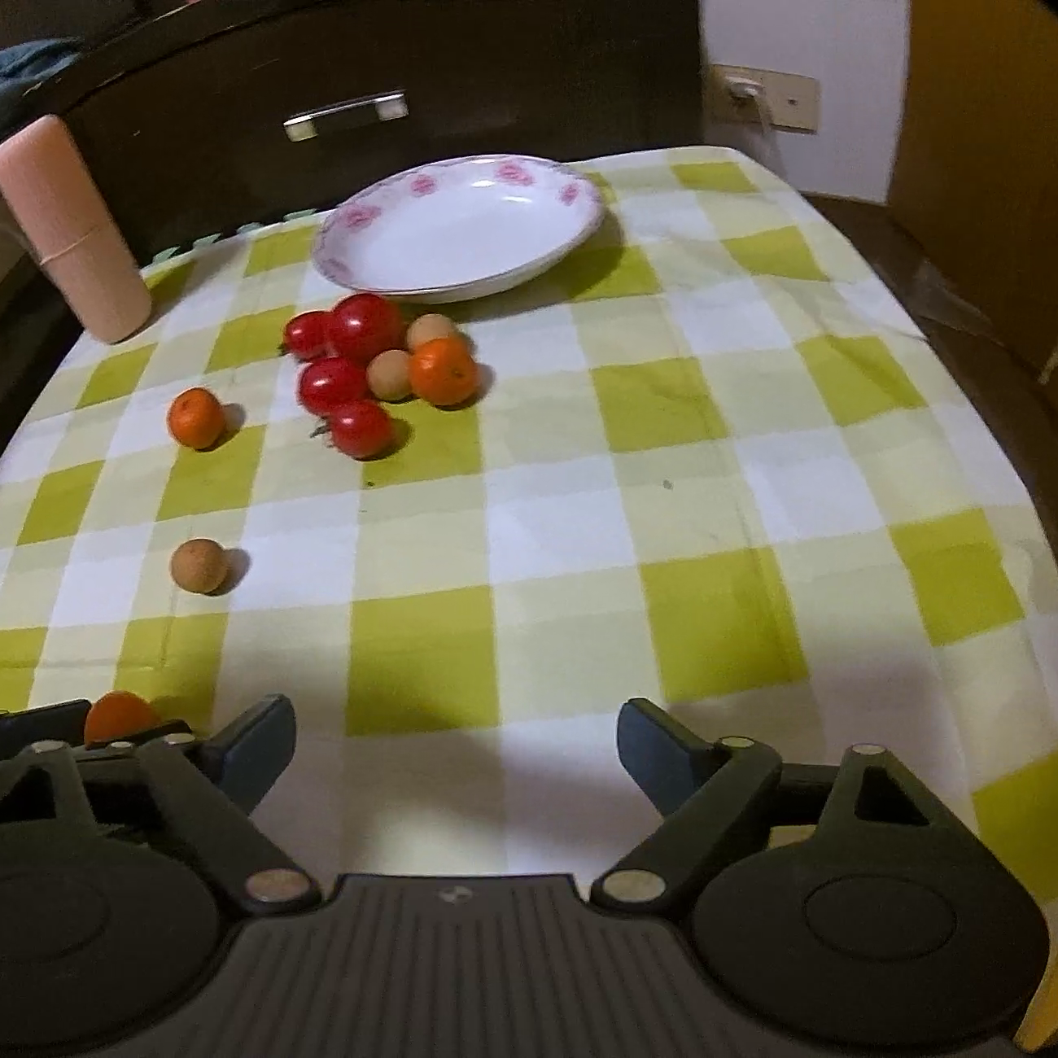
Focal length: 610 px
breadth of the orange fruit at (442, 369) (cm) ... 3.1
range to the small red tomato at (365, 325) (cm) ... 27.9
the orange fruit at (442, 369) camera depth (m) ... 0.263
